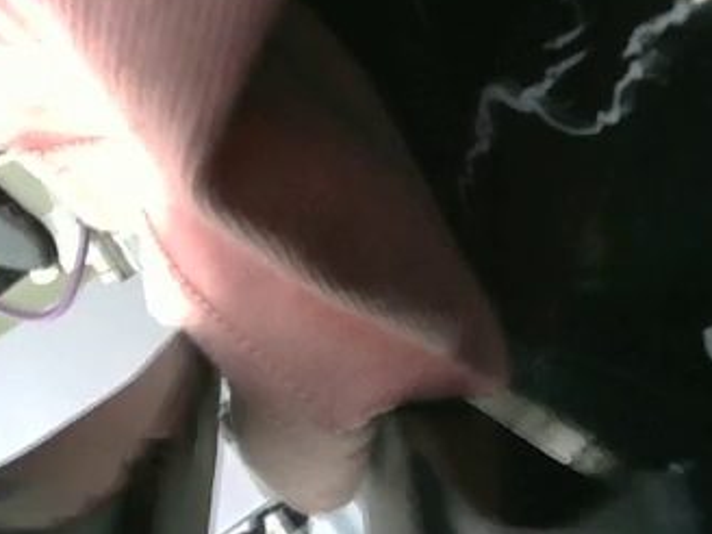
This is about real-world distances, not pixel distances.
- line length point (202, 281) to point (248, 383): 1.8 cm
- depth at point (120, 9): 5.3 cm
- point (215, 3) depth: 5.3 cm
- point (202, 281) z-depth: 9.2 cm
